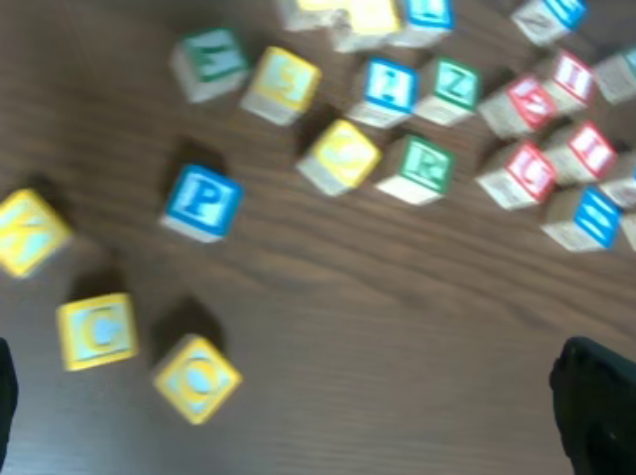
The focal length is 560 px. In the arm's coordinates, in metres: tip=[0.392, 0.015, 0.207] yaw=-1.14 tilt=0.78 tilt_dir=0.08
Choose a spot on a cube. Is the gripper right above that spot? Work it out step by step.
Cube: pixel (21, 233)
Where the gripper would land: (143, 337)
Gap right in the image ~ -0.061 m
Gap up in the image ~ 0.046 m
Image right, in the arm's axes = (cos(yaw), sin(yaw)) = (cos(-1.14), sin(-1.14)) = (0.418, -0.909)
Image up, in the arm's axes = (-sin(yaw), cos(yaw)) = (0.909, 0.418)
Move = gap right * image right + gap up * image up = -0.061 * (0.418, -0.909) + 0.046 * (0.909, 0.418) = (0.016, 0.075) m
Goal = tip + move = (0.392, 0.015) + (0.016, 0.075) = (0.408, 0.090) m
Length of the move = sqrt(0.016**2 + 0.075**2) = 0.077 m
Lined up (within 0.02 m)? 0.077 >= 0.02, so no
